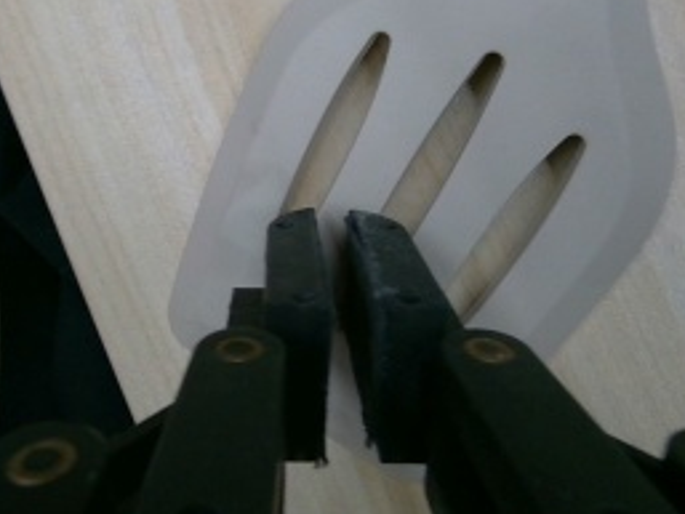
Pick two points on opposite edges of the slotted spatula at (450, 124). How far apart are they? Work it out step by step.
Physical size: about 8.4 cm
Edge pixels: (229, 120), (674, 130)
Size in the image = sqrt((674 - 229)^2 + (130 - 120)^2) = 445 px
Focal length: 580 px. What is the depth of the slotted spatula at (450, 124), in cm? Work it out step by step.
Distance from the camera = focal length * physical size / size in the image = 580 * 8.4 / 445 = 10.9 cm
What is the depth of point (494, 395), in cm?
6.1
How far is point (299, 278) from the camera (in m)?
0.078
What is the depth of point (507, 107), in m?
0.110
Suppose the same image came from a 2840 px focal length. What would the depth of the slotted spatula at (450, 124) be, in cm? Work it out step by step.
Distance from the camera = focal length * physical size / size in the image = 2840 * 8.4 / 445 = 53.6 cm
